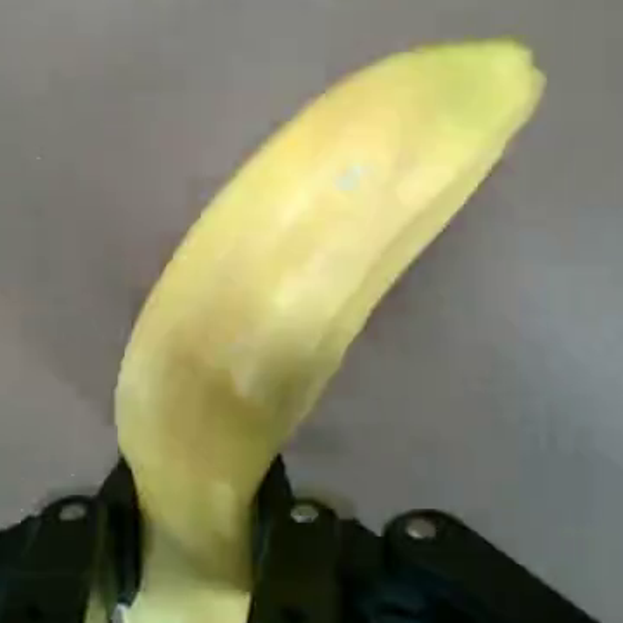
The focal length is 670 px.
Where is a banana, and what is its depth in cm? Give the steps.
Pixel: (270, 284)
Opposite edges: (143, 562), (426, 47)
Span in pixels = sqrt((426 - 143)^2 + (562 - 47)^2) = 588 px
Physical span ≈ 11.9 cm
Distance = focal length * physical span / span in pixels = 670 * 11.9 / 588 = 13.6 cm
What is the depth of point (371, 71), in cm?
14.2
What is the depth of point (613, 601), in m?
0.261
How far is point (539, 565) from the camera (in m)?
0.260
